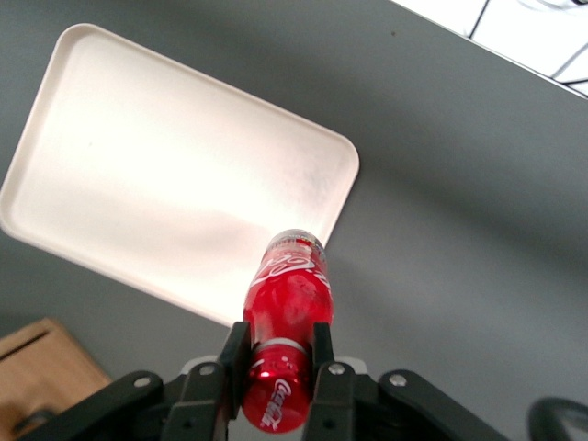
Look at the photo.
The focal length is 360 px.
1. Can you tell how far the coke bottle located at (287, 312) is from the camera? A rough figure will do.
6 in
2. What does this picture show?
A black gripper is at a red Coca-Cola bottle, with a pale rectangular tray on a grey surface behind it.
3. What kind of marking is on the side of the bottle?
White cursive lettering
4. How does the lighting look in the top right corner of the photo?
It is very bright and overexposed there.
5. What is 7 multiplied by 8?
Fifty-six
